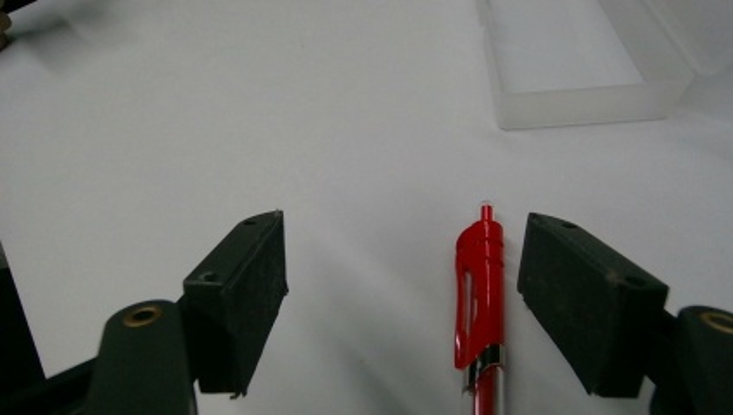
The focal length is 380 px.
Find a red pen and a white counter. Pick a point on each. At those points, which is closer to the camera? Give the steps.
Red pen: at (479, 294), depth ≈ 11.8 cm
White counter: at (261, 113), depth ≈ 21.3 cm
Comparison: 11.8 < 21.3
Answer: red pen
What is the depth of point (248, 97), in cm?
22.5
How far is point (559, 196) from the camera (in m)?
0.144
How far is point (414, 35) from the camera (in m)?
0.232
